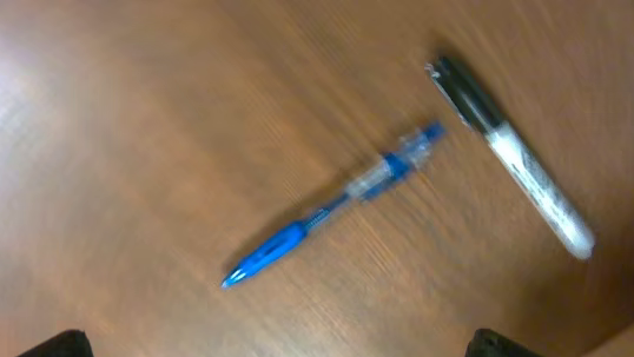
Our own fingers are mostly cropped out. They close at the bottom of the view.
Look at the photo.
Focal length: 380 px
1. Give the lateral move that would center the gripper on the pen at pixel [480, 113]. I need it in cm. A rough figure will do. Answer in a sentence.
It's 10 cm to the right.
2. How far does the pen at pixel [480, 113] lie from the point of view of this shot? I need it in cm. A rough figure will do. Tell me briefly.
Close to 19 cm.
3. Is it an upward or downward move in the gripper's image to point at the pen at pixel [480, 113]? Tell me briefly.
In the picture, up.
